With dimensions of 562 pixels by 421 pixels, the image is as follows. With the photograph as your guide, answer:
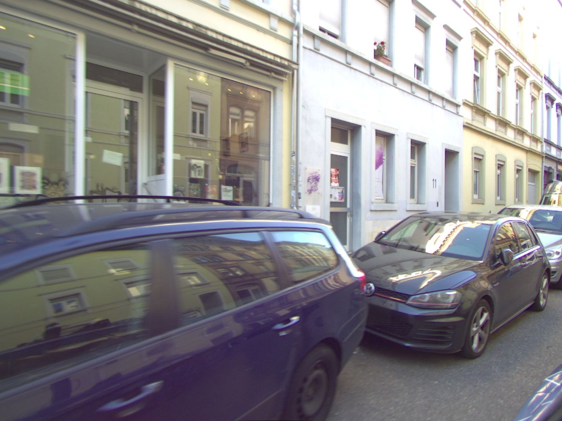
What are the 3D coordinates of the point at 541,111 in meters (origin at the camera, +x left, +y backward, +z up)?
(-14.62, -19.78, 5.36)

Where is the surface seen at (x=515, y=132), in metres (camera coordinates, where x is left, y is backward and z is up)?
(-11.25, -16.87, 3.61)

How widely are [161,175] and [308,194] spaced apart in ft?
10.3

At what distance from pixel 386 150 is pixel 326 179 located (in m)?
3.05

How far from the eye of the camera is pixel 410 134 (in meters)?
10.2

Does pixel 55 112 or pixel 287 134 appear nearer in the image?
pixel 287 134

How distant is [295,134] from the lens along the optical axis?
23.3ft

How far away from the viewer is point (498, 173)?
53.4 feet

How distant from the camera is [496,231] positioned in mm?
4327

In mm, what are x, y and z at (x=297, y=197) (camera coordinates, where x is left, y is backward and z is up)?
(-343, -7326, 266)

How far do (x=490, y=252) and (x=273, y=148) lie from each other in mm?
4195

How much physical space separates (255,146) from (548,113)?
22.3m

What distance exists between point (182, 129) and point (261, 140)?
4545 millimetres

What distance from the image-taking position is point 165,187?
18.3 feet

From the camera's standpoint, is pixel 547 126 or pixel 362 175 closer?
pixel 362 175

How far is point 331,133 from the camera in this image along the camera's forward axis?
8524mm

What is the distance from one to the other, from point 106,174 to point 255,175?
4.85 metres

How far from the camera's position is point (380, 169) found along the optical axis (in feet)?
32.1

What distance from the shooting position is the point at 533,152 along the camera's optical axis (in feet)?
61.3

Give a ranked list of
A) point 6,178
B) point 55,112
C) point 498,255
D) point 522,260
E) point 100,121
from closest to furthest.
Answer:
point 498,255 < point 522,260 < point 6,178 < point 55,112 < point 100,121

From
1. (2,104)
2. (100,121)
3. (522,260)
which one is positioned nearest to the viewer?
(522,260)

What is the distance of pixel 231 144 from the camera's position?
28.7 feet
